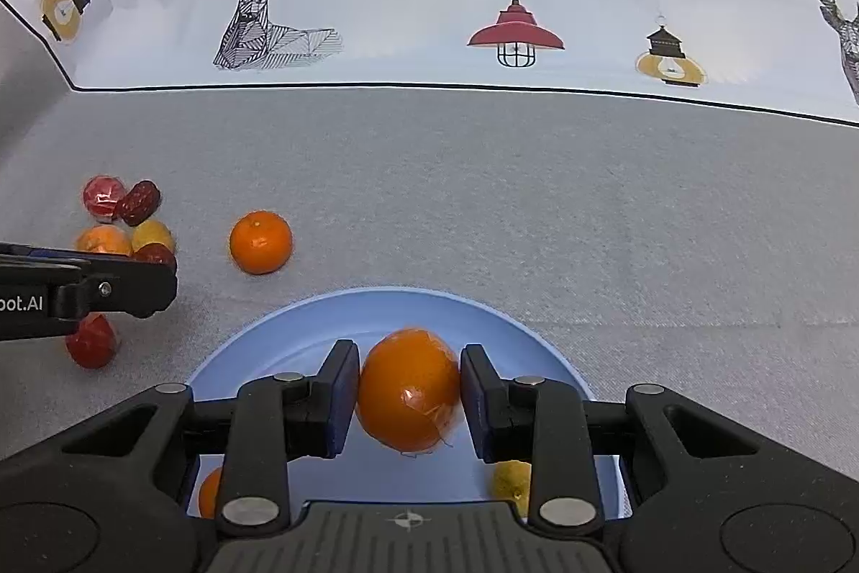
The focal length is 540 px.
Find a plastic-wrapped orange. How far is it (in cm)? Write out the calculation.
Position in the image: (407, 373)
Opposite edges: (385, 444), (432, 333)
Span in pixels = √((432 - 385)² + (444 - 333)²) = 121 px
True span ≈ 3.3 cm
Depth = focal length · true span / span in pixels = 540 · 3.3 / 121 = 14.7 cm
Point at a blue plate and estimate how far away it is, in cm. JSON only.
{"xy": [270, 322], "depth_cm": 25.1}
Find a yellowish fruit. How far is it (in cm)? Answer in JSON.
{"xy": [512, 480], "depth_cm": 20.1}
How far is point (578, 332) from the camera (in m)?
0.265
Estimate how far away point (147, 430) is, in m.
0.076
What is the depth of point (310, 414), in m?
0.098
